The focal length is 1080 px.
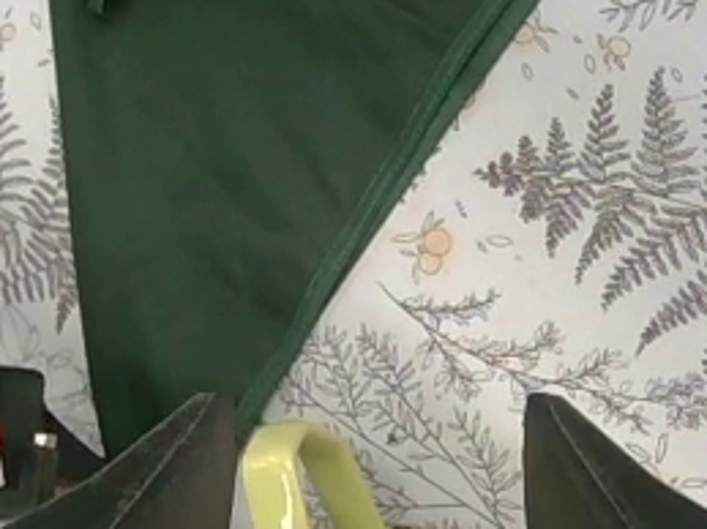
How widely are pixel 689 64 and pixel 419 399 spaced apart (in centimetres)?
14.5

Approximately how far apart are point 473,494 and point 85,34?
24.0cm

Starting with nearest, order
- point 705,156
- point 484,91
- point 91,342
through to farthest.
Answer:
point 705,156, point 484,91, point 91,342

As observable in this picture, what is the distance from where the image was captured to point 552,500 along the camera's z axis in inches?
4.94

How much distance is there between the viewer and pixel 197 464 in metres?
0.12

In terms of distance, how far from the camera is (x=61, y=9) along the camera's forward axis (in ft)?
1.46

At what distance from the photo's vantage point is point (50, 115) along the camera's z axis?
440 mm

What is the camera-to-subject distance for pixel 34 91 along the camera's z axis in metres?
0.45

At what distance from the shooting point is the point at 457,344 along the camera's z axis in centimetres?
36.5

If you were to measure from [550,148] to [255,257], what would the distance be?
113mm

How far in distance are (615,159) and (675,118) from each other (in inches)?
0.93

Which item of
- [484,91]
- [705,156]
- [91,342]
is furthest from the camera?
[91,342]

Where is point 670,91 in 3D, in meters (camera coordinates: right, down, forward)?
(0.106, -0.058, 0.356)

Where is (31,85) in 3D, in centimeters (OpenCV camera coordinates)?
(-13.2, -7.3, 44.6)

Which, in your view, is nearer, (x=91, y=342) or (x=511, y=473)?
(x=511, y=473)

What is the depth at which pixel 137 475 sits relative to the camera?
0.11m

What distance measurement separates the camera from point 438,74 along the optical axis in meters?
0.38

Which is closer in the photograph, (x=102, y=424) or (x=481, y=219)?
(x=481, y=219)

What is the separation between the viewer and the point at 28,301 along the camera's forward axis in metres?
0.43

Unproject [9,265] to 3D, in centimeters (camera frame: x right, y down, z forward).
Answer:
(-13.7, 0.1, 43.3)

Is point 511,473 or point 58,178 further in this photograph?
point 58,178

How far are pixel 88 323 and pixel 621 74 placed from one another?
216mm

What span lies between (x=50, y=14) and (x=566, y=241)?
234mm
